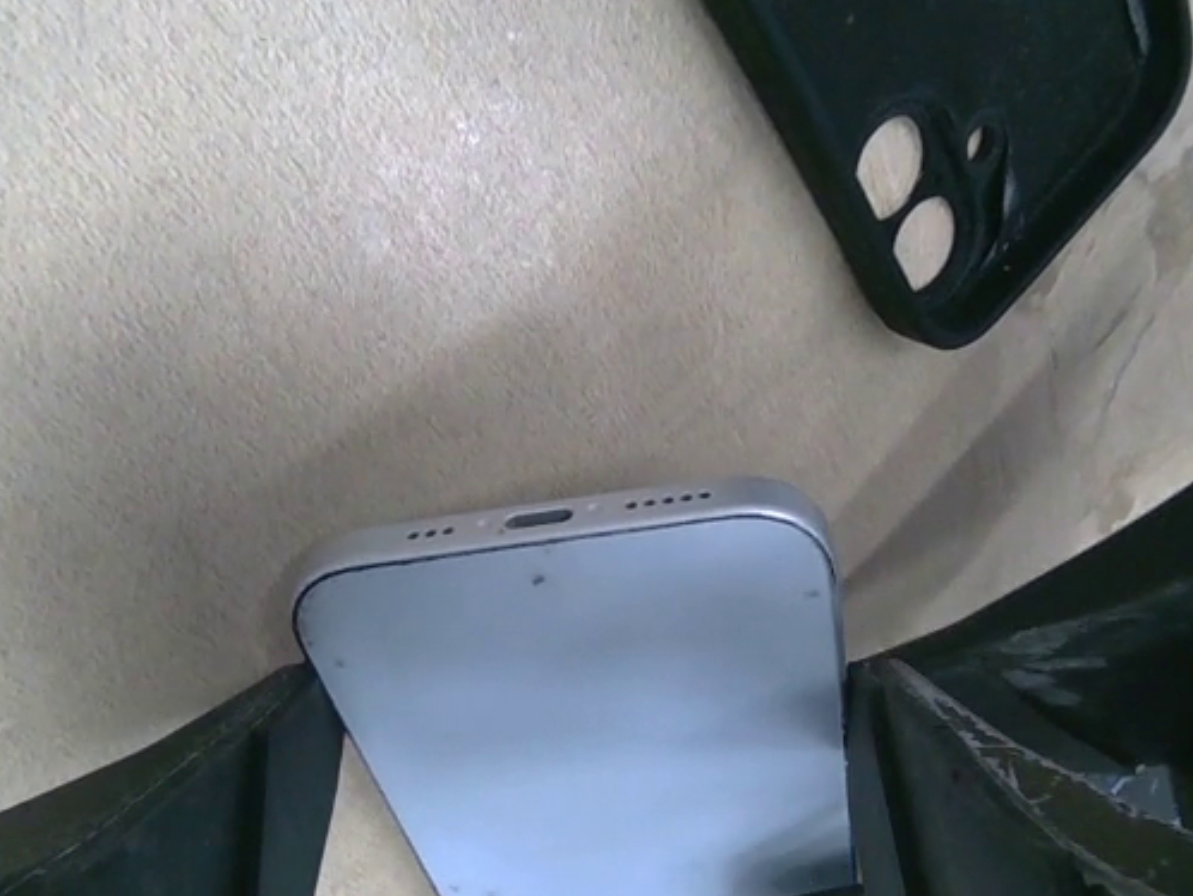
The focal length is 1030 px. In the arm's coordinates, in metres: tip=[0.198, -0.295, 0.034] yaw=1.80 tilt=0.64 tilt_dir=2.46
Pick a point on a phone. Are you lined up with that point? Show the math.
Phone: pixel (576, 650)
Spot straight below the gripper: (598, 684)
Gap right in the image ~ -0.006 m
Gap up in the image ~ 0.012 m
Image right, in the arm's axes = (cos(yaw), sin(yaw)) = (cos(1.80), sin(1.80)) = (-0.227, 0.974)
Image up, in the arm's axes = (-sin(yaw), cos(yaw)) = (-0.974, -0.227)
Move = gap right * image right + gap up * image up = -0.006 * (-0.227, 0.974) + 0.012 * (-0.974, -0.227) = (-0.010, -0.009) m
New position = tip + move = (0.198, -0.295) + (-0.010, -0.009) = (0.188, -0.304) m
Distance to move = sqrt((-0.010)**2 + (-0.009)**2) = 0.013 m
Lined up (within 0.02 m)? 0.013 < 0.02, so yes
